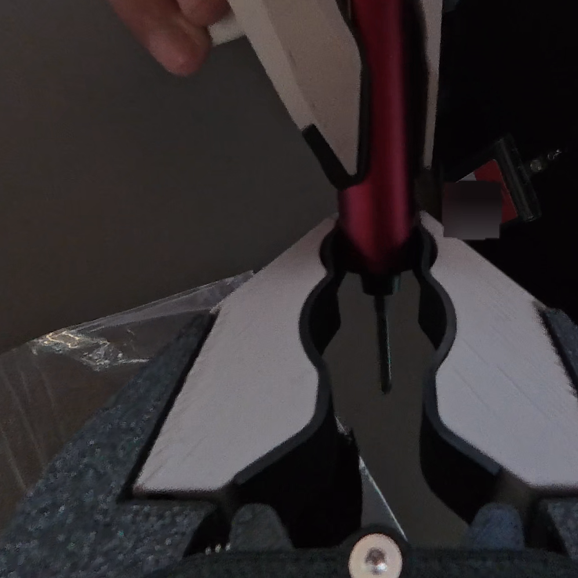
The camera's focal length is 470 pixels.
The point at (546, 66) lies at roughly 0.288 m from the camera.
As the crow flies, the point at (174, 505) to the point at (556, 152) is 0.346 m.
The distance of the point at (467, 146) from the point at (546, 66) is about 0.117 m.
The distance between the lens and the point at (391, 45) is 0.101 m.
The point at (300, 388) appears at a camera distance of 0.079 m.
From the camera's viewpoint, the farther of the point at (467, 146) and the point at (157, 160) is the point at (467, 146).
